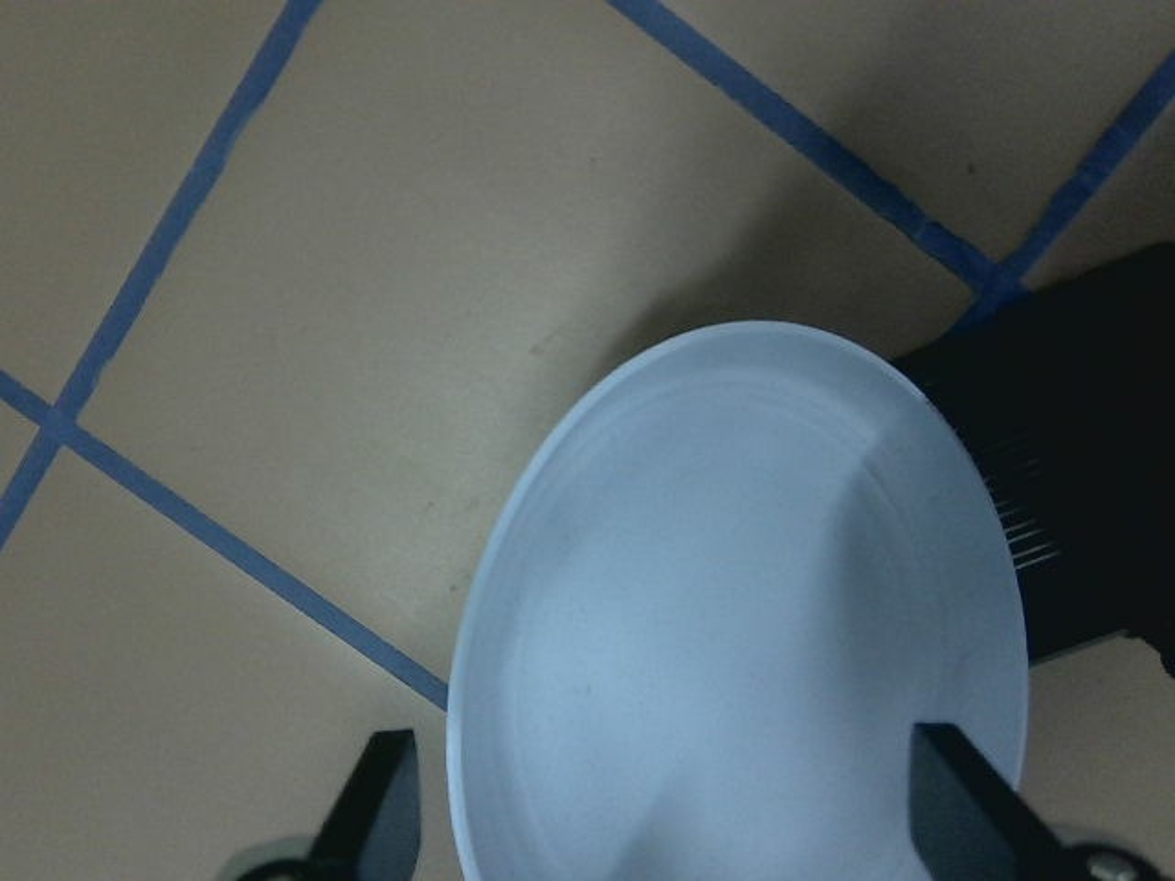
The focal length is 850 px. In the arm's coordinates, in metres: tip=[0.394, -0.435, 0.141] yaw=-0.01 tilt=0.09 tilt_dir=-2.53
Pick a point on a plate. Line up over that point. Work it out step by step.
Plate: at (744, 577)
Spot straight below the gripper: (659, 564)
Gap right in the image ~ 0.027 m
Gap up in the image ~ -0.006 m
Image right, in the arm's axes = (cos(yaw), sin(yaw)) = (cos(-0.01), sin(-0.01)) = (1.000, -0.010)
Image up, in the arm's axes = (-sin(yaw), cos(yaw)) = (0.010, 1.000)
Move = gap right * image right + gap up * image up = 0.027 * (1.000, -0.010) + (-0.006) * (0.010, 1.000) = (0.027, -0.006) m
Target = tip + move = (0.394, -0.435) + (0.027, -0.006) = (0.421, -0.441) m
Length of the move = sqrt(0.027**2 + (-0.006)**2) = 0.028 m
Lined up to begin with (within 0.02 m)? 0.028 >= 0.02, so no
